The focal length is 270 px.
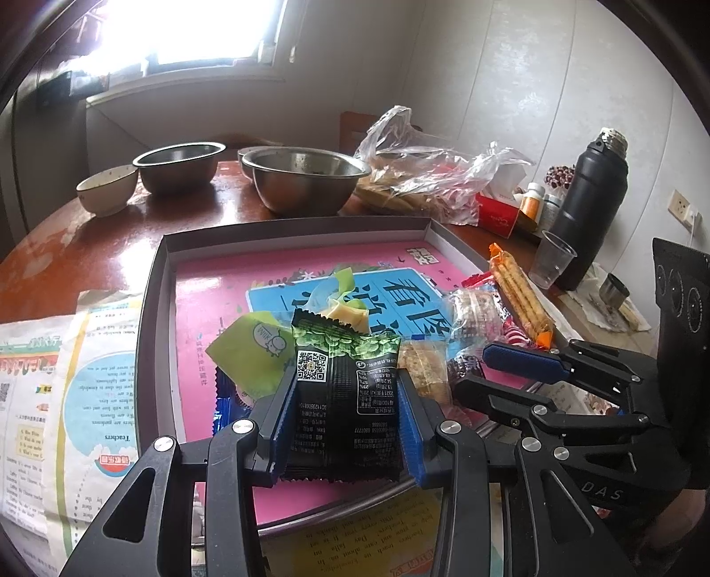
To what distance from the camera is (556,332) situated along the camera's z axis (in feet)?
0.645

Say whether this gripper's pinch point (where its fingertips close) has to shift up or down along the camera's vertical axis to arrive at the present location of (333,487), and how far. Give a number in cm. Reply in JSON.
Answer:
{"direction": "down", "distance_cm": 5.4}

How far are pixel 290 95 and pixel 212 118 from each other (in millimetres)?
357

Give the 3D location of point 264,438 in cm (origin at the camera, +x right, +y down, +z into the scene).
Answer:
(-2.5, 4.0, 7.2)

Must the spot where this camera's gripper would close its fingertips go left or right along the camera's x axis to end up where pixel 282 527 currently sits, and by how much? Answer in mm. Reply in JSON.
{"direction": "left", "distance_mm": 24}

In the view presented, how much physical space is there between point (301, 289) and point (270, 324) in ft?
0.318

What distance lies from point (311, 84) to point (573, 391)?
4.490 ft

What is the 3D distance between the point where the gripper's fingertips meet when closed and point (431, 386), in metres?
0.044

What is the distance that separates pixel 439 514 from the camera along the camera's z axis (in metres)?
0.112

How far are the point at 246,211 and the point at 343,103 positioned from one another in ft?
3.673

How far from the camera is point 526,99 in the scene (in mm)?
596

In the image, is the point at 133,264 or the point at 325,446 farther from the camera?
the point at 133,264

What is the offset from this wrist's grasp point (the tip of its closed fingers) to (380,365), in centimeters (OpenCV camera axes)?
(1.3, -0.9, -1.8)

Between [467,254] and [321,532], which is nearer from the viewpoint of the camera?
[321,532]

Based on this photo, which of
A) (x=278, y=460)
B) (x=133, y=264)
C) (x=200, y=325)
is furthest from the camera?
(x=133, y=264)

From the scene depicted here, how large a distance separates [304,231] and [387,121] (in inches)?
7.16

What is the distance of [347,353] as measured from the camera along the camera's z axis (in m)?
0.116

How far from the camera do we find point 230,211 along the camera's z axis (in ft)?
1.074

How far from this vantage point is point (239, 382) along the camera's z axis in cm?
11.2

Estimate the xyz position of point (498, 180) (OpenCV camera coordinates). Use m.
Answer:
(0.280, -0.231, 0.422)

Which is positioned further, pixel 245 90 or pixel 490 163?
pixel 245 90

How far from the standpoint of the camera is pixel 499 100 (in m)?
0.689

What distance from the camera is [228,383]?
0.119 meters

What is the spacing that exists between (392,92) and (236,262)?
1.430 meters

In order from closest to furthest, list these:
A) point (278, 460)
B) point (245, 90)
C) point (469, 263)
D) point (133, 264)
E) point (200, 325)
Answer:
point (278, 460) → point (200, 325) → point (133, 264) → point (469, 263) → point (245, 90)

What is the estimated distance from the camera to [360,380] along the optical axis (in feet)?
0.352

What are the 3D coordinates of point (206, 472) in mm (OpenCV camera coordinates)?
(-42, 50, 62)
